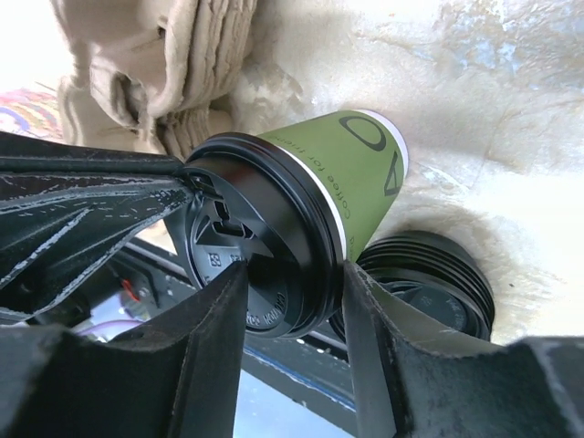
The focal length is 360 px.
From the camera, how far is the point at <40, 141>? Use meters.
Approximately 0.118m.
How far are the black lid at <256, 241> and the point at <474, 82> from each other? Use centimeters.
About 13.3cm.
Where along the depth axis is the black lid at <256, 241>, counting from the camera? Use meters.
Its depth is about 0.133m.
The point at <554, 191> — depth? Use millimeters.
Its depth is about 177mm.
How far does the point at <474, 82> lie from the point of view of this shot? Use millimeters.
Roughly 174mm from the viewpoint.
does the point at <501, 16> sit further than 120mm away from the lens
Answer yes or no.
yes
